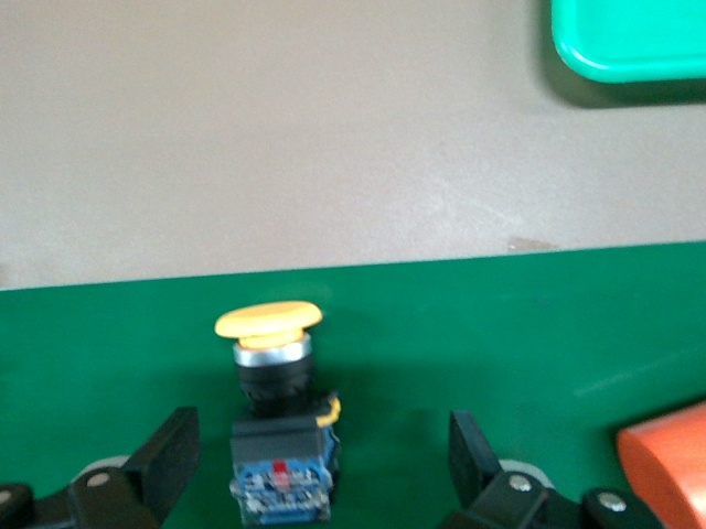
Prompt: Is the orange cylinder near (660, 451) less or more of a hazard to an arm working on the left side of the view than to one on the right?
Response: less

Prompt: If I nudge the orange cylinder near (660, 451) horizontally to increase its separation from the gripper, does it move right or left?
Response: right

